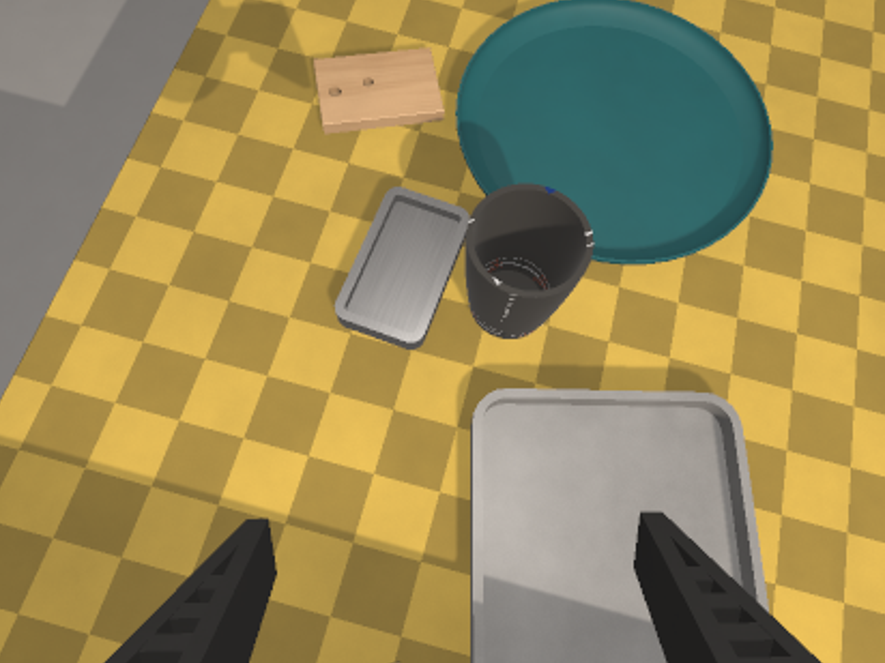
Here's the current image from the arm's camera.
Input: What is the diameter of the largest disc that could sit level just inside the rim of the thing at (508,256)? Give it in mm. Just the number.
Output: 60
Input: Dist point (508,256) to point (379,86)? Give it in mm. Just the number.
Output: 160
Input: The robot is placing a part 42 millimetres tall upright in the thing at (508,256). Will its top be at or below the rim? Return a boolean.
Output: true
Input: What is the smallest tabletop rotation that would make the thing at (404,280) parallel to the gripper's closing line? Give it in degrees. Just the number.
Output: 69
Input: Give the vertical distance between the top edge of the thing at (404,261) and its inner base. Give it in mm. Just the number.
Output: 8
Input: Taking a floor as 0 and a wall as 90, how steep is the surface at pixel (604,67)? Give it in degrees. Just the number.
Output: 0
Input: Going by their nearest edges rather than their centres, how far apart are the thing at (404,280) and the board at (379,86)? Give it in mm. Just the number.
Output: 59
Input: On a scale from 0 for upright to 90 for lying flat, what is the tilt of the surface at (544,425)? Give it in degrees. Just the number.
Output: 90
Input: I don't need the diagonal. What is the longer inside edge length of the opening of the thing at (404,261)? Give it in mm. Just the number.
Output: 88
